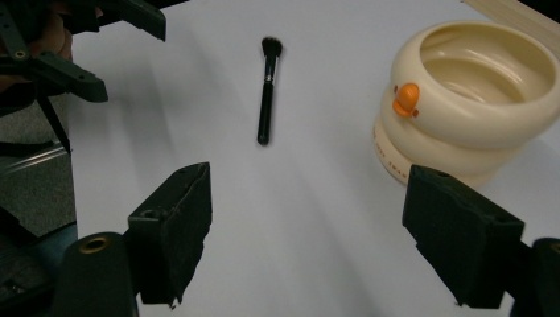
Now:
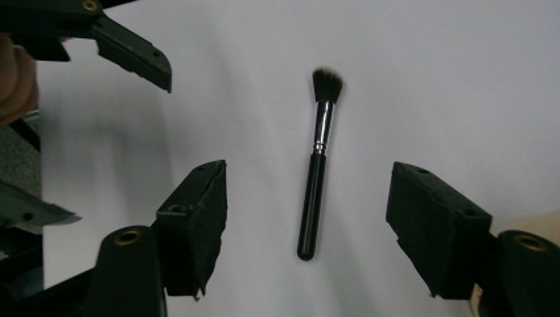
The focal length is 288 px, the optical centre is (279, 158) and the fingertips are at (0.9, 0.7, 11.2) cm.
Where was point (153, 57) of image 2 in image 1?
[154, 12]
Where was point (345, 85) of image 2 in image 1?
[284, 47]
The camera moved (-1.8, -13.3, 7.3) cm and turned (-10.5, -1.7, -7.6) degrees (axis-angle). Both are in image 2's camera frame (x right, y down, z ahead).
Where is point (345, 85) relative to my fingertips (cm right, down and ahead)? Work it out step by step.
Same point in image 1: (284, 47)
Lens distortion: small
With the camera's turn undone = (284, 47) rotated by (10.5, 1.7, 7.6) degrees = (313, -17)
Shift in y = -17 − 85 = -102 px
Pixels from centre = -17 − 158 = -175 px
Depth = (focal length × move down − pixels from centre × move ahead) / shift = (288 × (-13.3) − (-175) × 7.3) / (-102) = (-3830.4 − (-1277.5)) / (-102) = -2552.9 / (-102) = 25.0 cm
Right of the camera = (x − centre x) × depth / focal length = (345 − 279) × 25.0 / 288 = 5.7 cm
Down from the camera = (y − centre y) × depth / focal length = (85 − 158) × 25.0 / 288 = -6.3 cm
Offset = (right, down, depth) − fingertips = (5.7, -6.3, 25.0) − (0.9, 0.7, 11.2) = (4.8, -7.0, 13.8) cm
Would the fingertips close on that exact spot? no
